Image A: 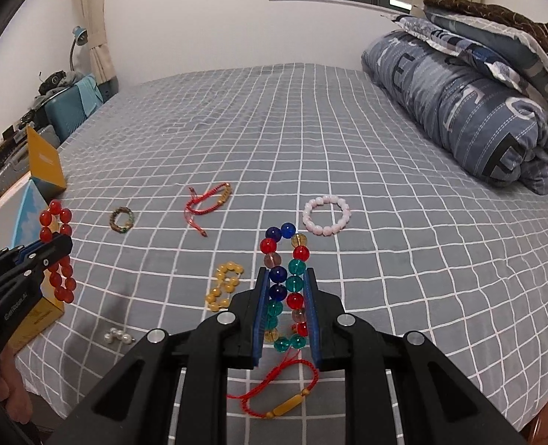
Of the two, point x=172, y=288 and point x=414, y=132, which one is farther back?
point x=414, y=132

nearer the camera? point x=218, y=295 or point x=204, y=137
point x=218, y=295

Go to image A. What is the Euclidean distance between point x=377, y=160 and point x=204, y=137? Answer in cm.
roughly 41.3cm

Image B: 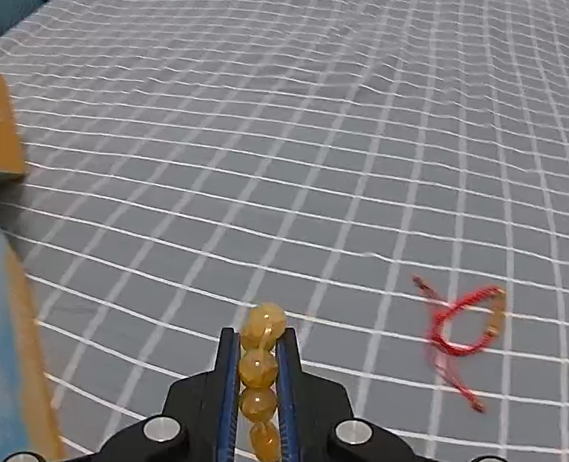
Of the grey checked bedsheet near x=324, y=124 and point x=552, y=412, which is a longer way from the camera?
the grey checked bedsheet near x=324, y=124

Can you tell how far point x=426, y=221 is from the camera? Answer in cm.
roughly 39.9cm

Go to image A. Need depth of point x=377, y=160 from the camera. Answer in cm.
roughly 42.4cm

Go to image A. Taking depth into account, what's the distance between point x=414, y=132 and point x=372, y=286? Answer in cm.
roughly 56.1cm

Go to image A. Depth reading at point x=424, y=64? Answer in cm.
roughly 45.1cm

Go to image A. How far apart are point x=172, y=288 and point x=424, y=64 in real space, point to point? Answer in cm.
roughly 81.7cm

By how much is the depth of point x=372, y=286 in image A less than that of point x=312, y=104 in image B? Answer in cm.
32.2cm

